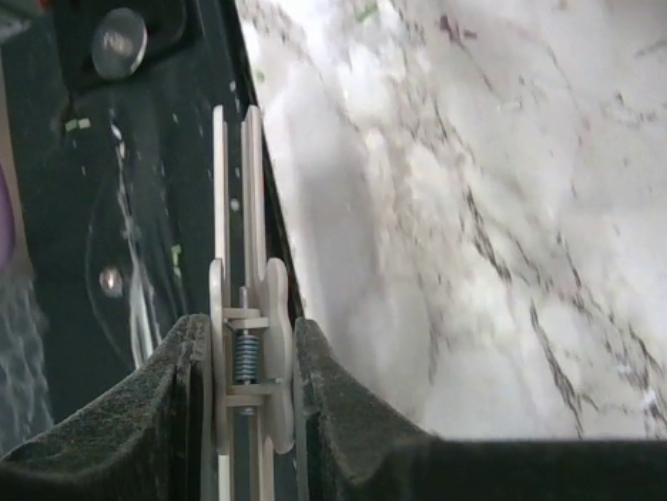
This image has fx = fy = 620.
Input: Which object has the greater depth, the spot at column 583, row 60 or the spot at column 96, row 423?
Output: spot at column 583, row 60
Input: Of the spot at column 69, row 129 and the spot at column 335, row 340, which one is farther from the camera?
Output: spot at column 69, row 129
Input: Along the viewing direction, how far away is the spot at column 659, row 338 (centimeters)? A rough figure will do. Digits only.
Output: 18
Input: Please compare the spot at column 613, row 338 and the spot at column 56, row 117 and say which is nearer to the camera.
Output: spot at column 613, row 338
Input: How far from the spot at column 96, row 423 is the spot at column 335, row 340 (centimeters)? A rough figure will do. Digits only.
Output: 14
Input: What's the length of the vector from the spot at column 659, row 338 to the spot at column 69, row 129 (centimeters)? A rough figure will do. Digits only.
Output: 24
